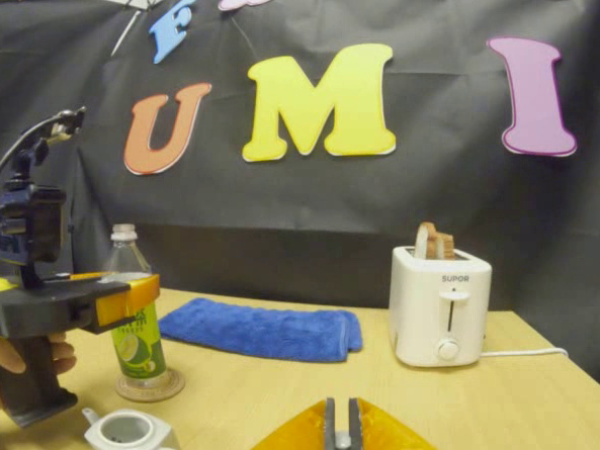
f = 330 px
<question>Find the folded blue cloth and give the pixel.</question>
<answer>[266, 331]</answer>
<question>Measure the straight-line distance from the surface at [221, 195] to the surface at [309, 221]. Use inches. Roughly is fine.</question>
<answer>9</answer>
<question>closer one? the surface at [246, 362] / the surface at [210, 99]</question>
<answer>surface at [246, 362]</answer>
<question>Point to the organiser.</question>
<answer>not in view</answer>
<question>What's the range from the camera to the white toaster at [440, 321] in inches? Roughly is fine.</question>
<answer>14</answer>
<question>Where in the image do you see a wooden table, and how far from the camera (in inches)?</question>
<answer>[554, 432], 7 in</answer>
